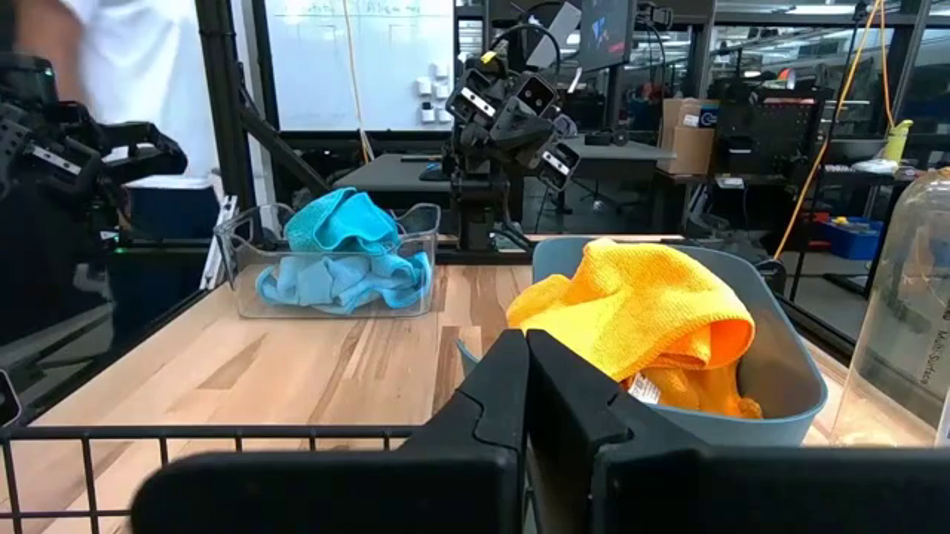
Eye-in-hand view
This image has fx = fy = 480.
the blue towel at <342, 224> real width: 120 mm
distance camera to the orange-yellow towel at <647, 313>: 295 mm
